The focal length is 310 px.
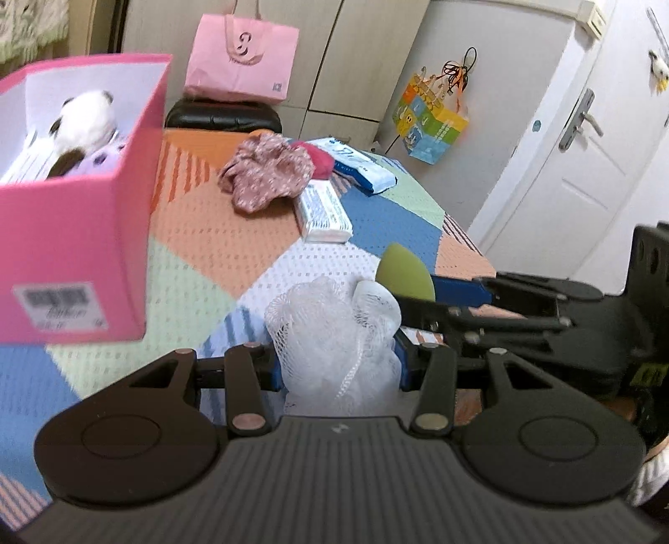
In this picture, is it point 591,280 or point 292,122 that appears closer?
point 292,122

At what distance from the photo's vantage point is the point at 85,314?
0.116m

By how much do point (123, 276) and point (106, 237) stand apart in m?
0.024

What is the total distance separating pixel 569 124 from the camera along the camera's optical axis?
65.1 cm

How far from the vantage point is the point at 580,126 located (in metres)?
0.648

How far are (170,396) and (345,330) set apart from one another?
0.067 metres

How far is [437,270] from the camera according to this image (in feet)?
0.980

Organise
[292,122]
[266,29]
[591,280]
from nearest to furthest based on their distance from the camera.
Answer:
[266,29] < [292,122] < [591,280]

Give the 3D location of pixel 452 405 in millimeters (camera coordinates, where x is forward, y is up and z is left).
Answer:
(65, -35, -27)

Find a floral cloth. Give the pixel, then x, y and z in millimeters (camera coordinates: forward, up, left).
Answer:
(267, 175), at (250, 68, 58)

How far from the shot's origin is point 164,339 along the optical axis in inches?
6.29

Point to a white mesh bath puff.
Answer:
[334,335]

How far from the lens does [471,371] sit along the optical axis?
0.089 m

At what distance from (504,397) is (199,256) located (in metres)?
0.213

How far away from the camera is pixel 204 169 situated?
0.301 meters

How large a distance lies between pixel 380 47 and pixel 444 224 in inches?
37.65

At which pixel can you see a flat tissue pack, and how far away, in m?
(324, 209), 0.275 m

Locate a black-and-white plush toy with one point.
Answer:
(82, 121)

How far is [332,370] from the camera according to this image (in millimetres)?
105

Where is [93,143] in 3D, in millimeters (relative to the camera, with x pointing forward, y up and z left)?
(212, 108, 230)

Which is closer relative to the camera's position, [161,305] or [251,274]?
[161,305]
